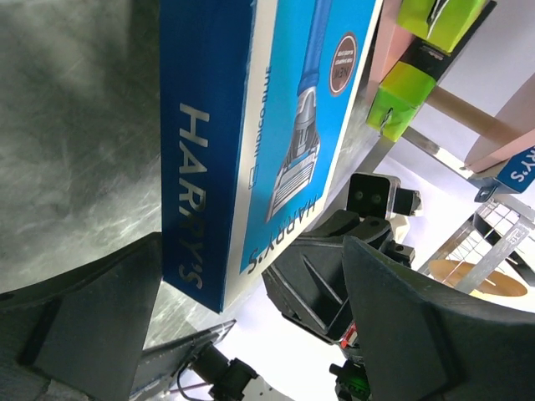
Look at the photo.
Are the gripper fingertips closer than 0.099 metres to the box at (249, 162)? Yes
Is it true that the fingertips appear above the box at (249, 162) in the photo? No
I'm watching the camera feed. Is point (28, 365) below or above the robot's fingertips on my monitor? Below
